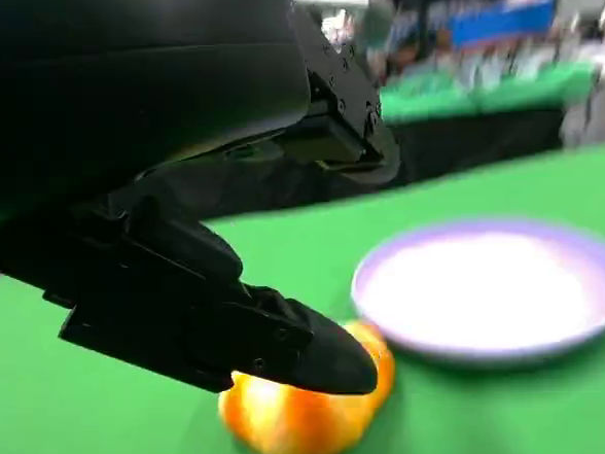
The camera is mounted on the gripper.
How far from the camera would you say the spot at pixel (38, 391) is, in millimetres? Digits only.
339

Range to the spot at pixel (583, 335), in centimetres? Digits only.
22.4

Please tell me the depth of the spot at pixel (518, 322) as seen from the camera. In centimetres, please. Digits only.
27.2

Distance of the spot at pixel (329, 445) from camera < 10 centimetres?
No.

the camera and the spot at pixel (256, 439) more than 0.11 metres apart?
Yes.

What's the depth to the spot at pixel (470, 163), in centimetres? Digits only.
95.0

